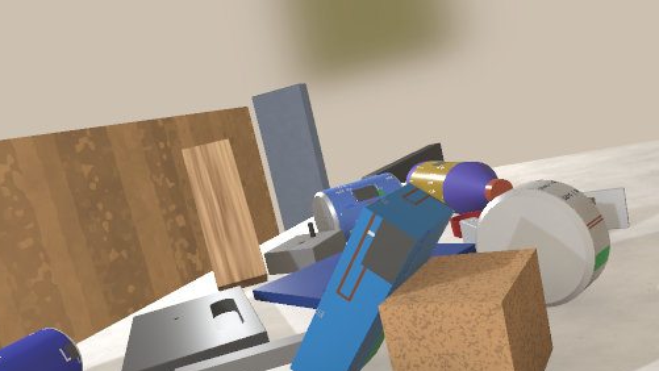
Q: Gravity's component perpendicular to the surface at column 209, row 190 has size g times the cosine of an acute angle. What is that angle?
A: around 64 degrees
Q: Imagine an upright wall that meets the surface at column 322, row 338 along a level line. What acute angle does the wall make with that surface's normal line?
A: around 90 degrees
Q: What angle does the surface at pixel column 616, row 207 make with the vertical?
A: around 0 degrees
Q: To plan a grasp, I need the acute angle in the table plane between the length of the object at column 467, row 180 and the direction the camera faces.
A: around 14 degrees
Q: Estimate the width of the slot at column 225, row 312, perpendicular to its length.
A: around 1 inch
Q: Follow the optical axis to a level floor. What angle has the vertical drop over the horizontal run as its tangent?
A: around 6 degrees
